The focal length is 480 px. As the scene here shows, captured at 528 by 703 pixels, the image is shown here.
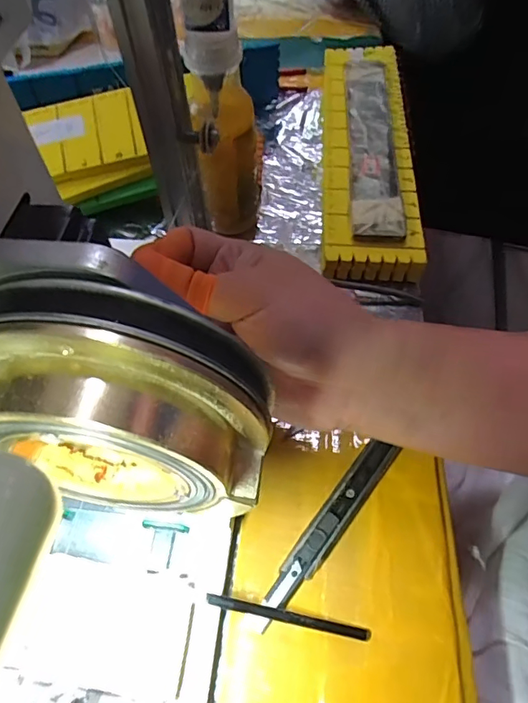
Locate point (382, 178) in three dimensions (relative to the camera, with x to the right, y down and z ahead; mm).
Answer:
(106, -157, 440)

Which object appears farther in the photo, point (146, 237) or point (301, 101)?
point (301, 101)

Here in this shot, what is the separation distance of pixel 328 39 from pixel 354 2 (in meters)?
0.063

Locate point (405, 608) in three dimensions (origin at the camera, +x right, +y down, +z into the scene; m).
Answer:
(0.079, 0.144, 0.274)

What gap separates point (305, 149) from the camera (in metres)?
0.518

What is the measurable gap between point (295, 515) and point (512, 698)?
169mm

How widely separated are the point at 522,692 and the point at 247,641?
0.572ft

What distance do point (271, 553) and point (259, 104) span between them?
0.500 meters

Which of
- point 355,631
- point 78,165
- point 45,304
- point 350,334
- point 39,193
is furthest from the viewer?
point 78,165

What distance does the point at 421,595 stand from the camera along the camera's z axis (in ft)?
0.912

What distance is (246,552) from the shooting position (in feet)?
0.951

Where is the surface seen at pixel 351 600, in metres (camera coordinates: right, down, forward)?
(0.049, 0.141, 0.276)

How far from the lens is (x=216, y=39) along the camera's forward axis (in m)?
0.324

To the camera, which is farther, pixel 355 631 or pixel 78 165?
pixel 78 165

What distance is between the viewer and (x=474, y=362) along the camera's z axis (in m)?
0.254

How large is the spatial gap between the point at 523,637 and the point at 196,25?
1.488ft

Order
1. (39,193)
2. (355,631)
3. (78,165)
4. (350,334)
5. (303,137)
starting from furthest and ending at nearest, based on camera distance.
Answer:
(303,137) → (78,165) → (39,193) → (355,631) → (350,334)

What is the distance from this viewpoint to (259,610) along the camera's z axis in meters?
0.253

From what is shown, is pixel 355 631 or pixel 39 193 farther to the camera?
pixel 39 193

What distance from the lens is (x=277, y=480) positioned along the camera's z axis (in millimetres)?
319

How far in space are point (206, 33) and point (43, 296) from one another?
0.266 meters

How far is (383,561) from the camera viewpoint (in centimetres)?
28.9

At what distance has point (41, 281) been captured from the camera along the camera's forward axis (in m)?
0.143
